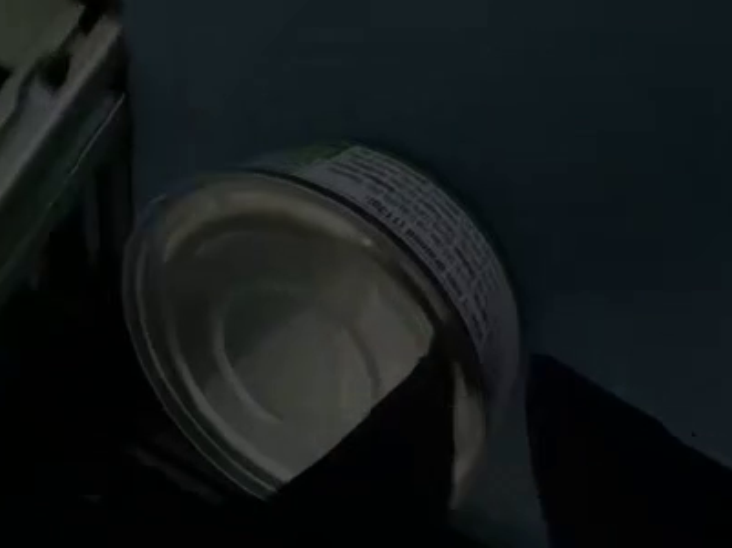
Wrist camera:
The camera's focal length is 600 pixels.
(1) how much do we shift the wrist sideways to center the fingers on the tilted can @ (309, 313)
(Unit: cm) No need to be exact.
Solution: 3 cm left
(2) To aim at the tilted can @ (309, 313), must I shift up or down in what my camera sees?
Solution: Up
